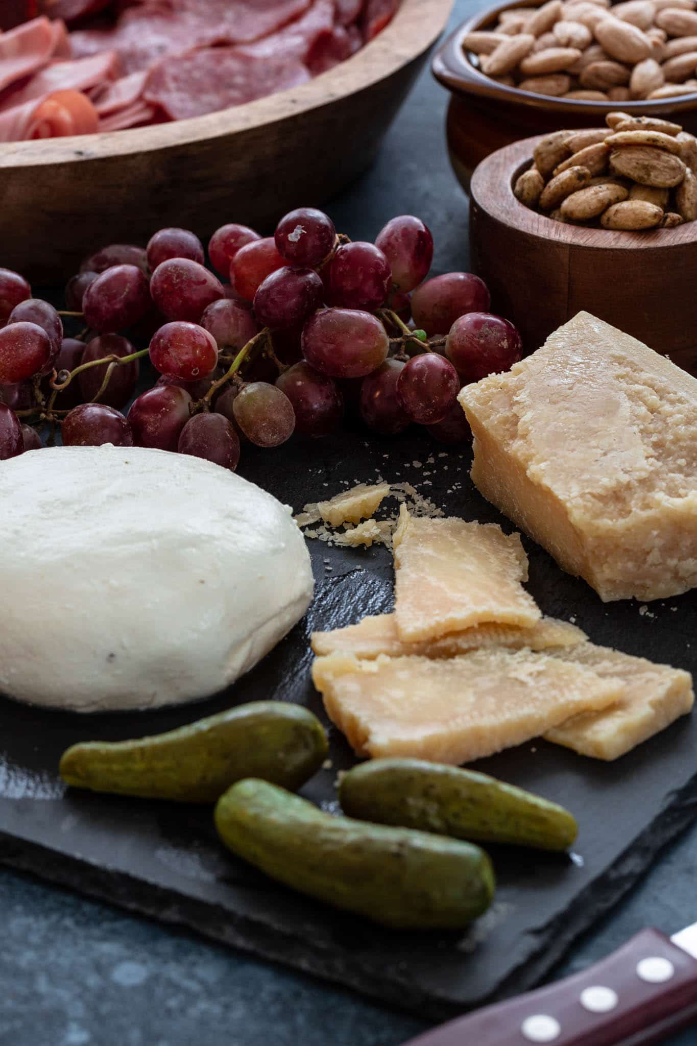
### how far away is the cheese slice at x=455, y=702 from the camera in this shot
The distance from the camera to the cheese slice at x=455, y=702 comes out to 391 mm.

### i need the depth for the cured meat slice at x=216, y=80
From the viewpoint of this photo, the cured meat slice at x=216, y=80 is 627 mm away.

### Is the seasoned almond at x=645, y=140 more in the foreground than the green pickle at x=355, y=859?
Nope.

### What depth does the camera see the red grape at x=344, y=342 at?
The red grape at x=344, y=342 lies at roughly 471 mm from the camera.

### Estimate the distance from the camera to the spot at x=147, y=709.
The distance from the camera to the spot at x=147, y=709 comes out to 408 mm.

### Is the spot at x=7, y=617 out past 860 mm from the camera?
Nope.

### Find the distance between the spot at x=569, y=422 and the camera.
The depth of the spot at x=569, y=422 is 444 mm.

